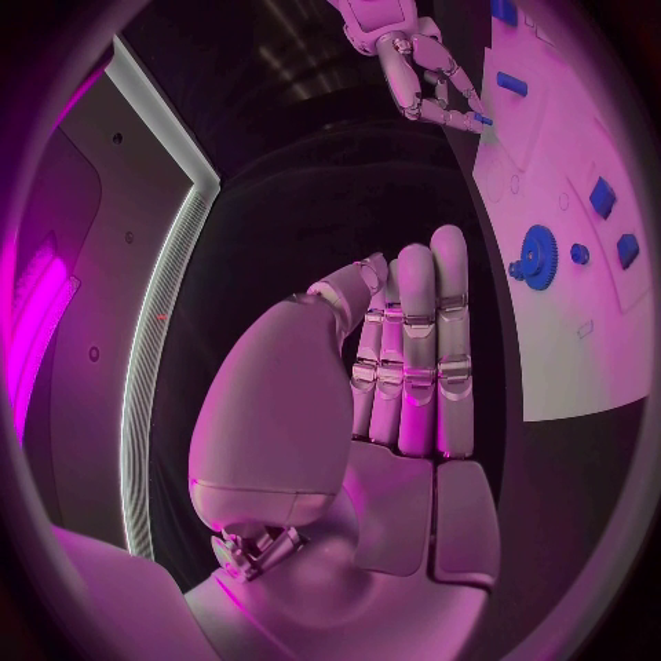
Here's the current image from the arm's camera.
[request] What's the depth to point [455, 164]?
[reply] approximately 0.533 meters
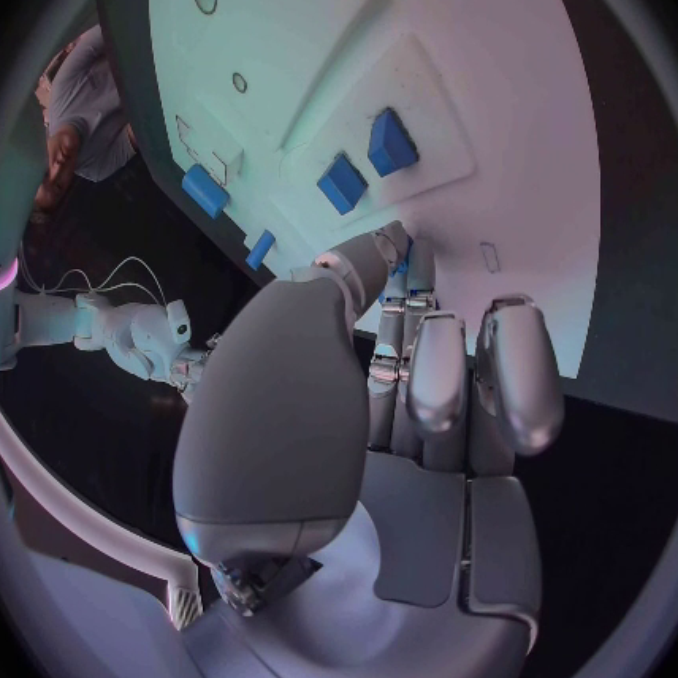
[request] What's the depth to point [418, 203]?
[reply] approximately 0.105 meters
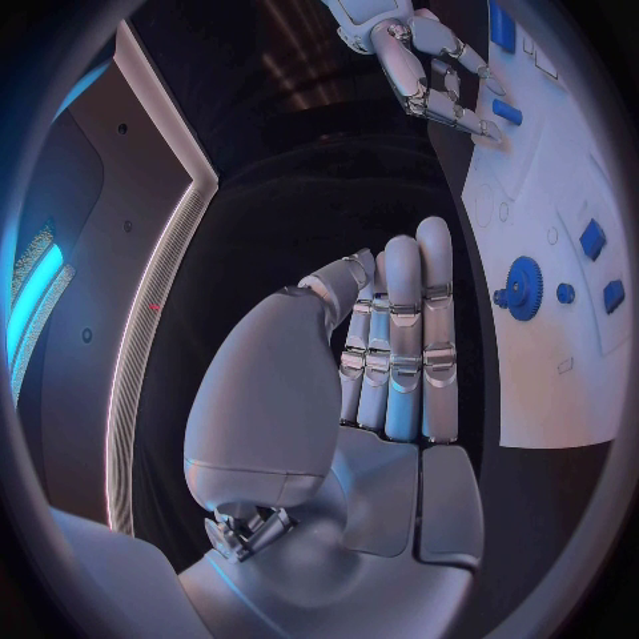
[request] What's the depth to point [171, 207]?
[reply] approximately 1.012 meters
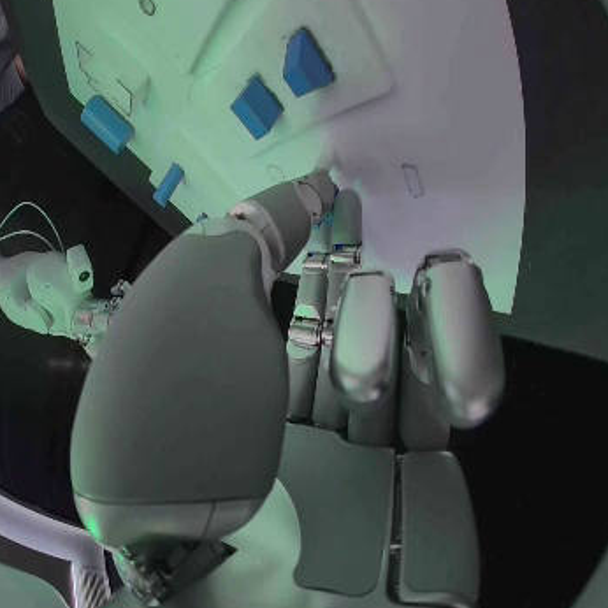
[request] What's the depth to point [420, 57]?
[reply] approximately 0.069 meters
